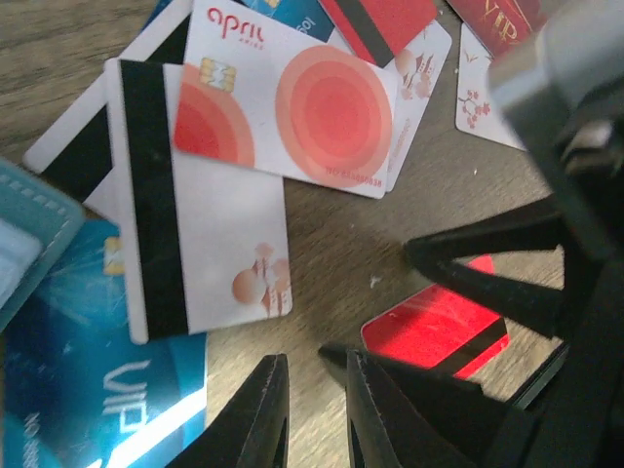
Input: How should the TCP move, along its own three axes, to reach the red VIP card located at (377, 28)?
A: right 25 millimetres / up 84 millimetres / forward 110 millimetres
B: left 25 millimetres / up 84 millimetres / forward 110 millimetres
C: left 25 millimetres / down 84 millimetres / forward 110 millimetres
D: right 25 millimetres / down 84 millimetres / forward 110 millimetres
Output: A
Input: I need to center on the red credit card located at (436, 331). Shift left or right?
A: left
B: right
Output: B
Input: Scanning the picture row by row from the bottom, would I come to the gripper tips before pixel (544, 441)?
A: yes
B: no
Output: B
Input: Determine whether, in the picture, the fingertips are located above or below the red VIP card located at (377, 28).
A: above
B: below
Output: B
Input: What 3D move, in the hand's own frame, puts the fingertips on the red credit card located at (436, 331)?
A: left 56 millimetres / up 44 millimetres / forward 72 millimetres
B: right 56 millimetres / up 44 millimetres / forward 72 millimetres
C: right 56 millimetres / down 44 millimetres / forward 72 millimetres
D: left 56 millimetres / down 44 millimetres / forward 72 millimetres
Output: C
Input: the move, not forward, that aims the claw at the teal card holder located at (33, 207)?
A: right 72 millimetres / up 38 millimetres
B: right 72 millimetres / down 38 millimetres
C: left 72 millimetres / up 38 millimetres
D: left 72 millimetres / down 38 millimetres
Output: C
